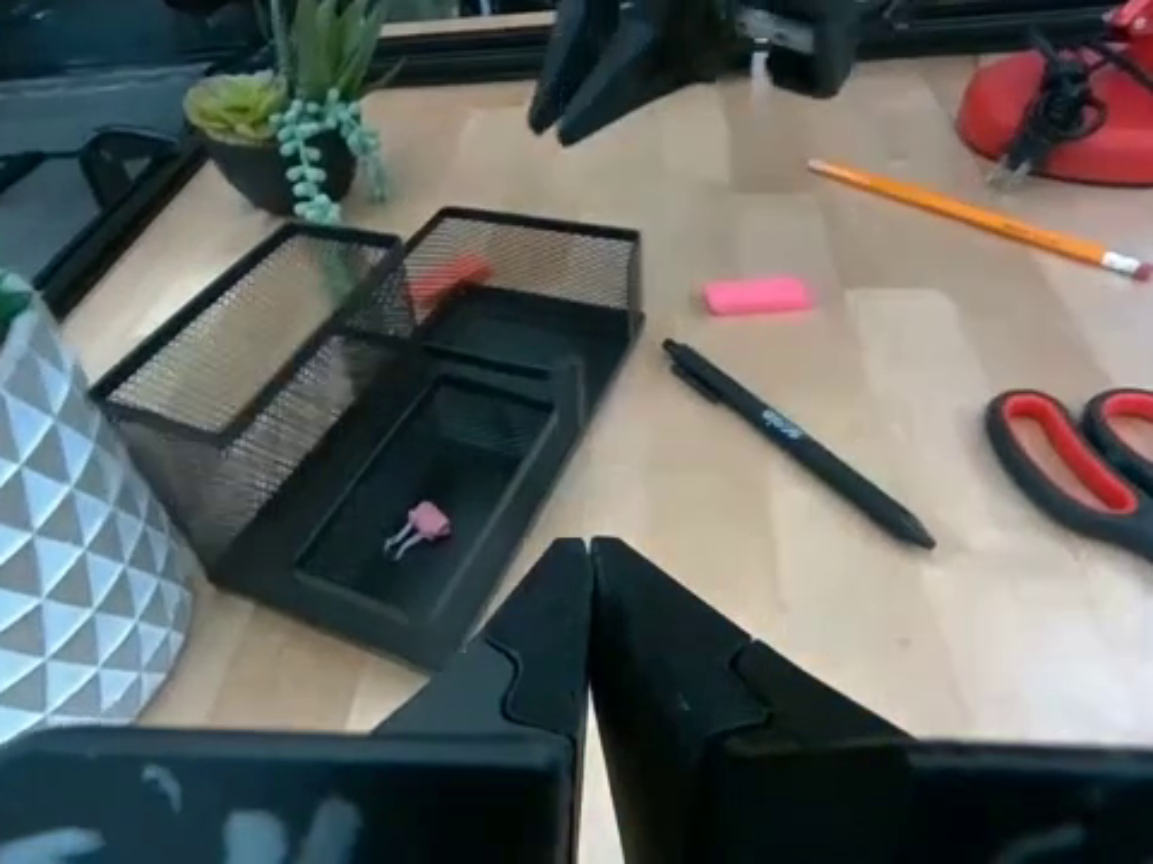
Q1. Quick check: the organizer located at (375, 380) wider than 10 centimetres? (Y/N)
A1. Y.

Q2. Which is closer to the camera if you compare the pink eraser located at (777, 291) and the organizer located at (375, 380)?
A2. The organizer.

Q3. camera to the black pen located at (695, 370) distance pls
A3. Roughly 34.3 centimetres.

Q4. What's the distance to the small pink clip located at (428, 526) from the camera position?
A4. Roughly 29.4 centimetres.

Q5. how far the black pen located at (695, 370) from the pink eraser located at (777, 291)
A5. Roughly 7.5 centimetres.

